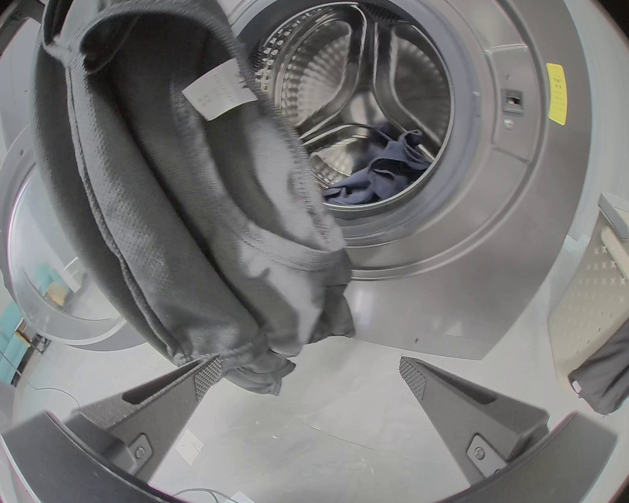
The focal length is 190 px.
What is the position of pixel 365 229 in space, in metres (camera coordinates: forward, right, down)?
(0.249, 0.067, -0.030)

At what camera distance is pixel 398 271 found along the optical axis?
0.859 feet

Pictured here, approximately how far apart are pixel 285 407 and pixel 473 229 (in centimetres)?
47.9

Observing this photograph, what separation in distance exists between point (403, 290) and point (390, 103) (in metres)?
0.384

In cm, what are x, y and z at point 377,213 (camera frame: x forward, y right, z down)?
(28.3, 9.5, -5.8)

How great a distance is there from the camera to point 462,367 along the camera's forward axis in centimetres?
31.6

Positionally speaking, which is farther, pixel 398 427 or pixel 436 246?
pixel 398 427

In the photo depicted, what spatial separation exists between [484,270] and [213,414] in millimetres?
627

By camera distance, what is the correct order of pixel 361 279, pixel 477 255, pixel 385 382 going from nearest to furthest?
pixel 477 255 → pixel 361 279 → pixel 385 382

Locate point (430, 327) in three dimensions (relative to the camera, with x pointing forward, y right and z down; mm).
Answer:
(302, 210, 134)

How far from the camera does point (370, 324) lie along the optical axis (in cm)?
37.1

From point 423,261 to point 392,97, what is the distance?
353 millimetres

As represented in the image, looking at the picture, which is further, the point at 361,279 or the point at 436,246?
the point at 361,279

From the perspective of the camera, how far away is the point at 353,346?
44.1cm

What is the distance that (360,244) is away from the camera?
0.861 ft

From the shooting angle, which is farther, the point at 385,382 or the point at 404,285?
the point at 385,382

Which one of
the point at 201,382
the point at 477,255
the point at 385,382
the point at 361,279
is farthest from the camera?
the point at 385,382

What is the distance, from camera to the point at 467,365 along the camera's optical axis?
1.030 feet

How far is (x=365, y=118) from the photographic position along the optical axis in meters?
0.395

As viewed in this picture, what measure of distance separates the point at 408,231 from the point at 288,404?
0.430 metres

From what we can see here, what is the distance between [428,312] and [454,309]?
0.141 feet

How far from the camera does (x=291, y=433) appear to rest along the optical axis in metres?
0.303

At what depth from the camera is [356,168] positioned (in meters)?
0.503
